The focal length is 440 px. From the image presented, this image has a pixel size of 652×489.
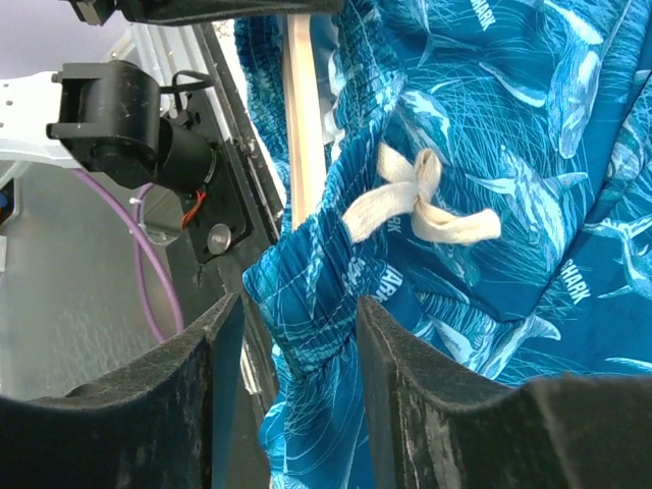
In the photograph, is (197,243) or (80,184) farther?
(80,184)

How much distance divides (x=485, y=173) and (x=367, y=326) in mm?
175

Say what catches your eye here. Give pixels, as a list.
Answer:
- hanger bar (300, 123)
- white drawstring bow (418, 202)

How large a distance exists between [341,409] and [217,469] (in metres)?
0.056

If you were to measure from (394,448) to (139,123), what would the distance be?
0.334m

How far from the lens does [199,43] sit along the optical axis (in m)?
0.511

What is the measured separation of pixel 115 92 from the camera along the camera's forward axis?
0.337m

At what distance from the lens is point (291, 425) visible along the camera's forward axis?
147mm

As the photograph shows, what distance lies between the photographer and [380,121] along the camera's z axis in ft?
0.577

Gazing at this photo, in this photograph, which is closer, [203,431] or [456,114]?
[203,431]

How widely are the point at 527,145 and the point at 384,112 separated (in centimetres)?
12.1

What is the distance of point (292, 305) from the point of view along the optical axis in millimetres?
144

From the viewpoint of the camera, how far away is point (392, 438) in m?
0.081

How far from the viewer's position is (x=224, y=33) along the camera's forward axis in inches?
19.26

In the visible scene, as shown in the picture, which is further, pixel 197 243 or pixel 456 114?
pixel 197 243

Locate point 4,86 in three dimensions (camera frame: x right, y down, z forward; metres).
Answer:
(-0.248, -0.122, 0.332)

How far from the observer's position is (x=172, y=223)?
472 mm

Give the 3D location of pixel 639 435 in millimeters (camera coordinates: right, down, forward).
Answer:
(22, 14, 32)
